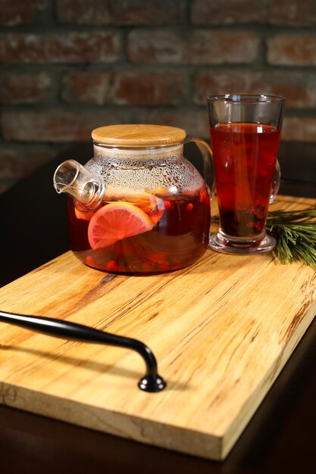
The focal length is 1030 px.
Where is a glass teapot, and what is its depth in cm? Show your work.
Location: (136, 201)
Opposite edges: (102, 127), (167, 269)
Apparent size = √((167 - 102)² + (269 - 127)²) = 156 px
Physical size ≈ 13.8 cm
Distance from the camera = focal length · physical size / apparent size = 1030 · 13.8 / 156 = 91.1 cm
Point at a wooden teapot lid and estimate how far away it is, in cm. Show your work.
Location: (138, 135)
Opposite edges: (92, 135), (185, 135)
Apparent size = 185 - 92 = 93 px
Physical size ≈ 8.2 cm
Distance from the camera = focal length · physical size / apparent size = 1030 · 8.2 / 93 = 90.8 cm
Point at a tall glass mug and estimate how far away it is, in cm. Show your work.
Location: (244, 168)
Opposite edges: (241, 253), (247, 95)
Apparent size = √((247 - 241)² + (253 - 95)²) = 158 px
Physical size ≈ 14.9 cm
Distance from the camera = focal length · physical size / apparent size = 1030 · 14.9 / 158 = 97.1 cm
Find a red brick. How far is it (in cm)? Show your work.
Location: (193, 46)
Opposite edges: (128, 46), (257, 46)
Apparent size = 257 - 128 = 129 px
Physical size ≈ 21.3 cm
Distance from the camera = focal length · physical size / apparent size = 1030 · 21.3 / 129 = 170.1 cm
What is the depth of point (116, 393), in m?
0.729
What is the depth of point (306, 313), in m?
0.840
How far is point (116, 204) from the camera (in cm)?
88.9
